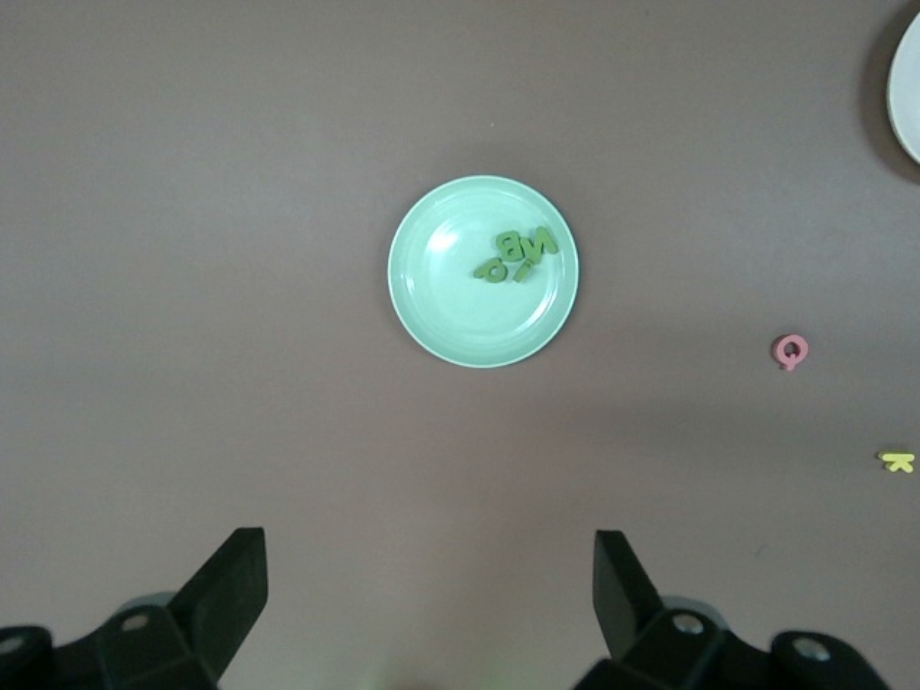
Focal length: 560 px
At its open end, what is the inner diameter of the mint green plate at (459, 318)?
0.186 m

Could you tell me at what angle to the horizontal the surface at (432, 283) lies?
8 degrees

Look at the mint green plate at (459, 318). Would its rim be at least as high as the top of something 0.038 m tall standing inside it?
no

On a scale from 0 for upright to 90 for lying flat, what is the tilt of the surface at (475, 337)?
71 degrees

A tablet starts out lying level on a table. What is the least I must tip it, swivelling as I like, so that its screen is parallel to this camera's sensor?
9 degrees

